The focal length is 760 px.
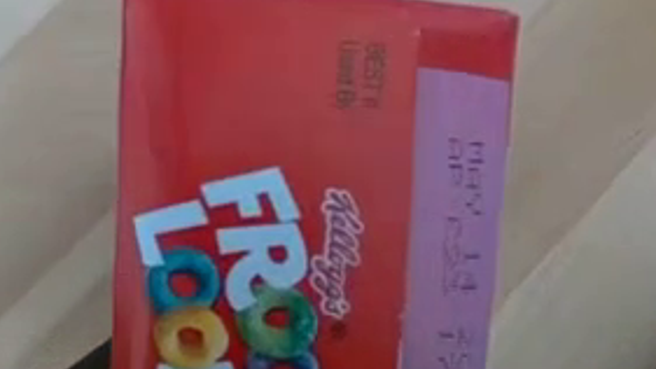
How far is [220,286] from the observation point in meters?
0.07

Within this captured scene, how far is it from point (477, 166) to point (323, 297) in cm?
2.1

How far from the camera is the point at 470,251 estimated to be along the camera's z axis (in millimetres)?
81

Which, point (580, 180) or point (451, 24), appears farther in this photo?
point (580, 180)

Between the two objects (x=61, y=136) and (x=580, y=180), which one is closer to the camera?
(x=61, y=136)

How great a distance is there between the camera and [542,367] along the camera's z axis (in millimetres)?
217

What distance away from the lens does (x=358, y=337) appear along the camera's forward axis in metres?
0.07

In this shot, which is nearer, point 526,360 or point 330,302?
point 330,302

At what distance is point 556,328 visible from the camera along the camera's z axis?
0.22 m

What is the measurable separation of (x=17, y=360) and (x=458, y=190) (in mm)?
142

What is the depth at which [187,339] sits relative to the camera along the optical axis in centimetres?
7.2

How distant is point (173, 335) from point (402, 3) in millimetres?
41

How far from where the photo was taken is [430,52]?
0.265 ft

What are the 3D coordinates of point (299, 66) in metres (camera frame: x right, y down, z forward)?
(-0.003, -0.012, 0.077)

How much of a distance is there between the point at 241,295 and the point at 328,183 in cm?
1.4

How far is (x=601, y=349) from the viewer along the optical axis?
223mm

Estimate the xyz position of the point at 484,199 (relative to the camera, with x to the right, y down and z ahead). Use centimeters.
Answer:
(1.6, 0.2, 8.2)

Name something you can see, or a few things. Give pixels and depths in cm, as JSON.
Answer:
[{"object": "red carton", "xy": [309, 314], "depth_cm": 7.4}]
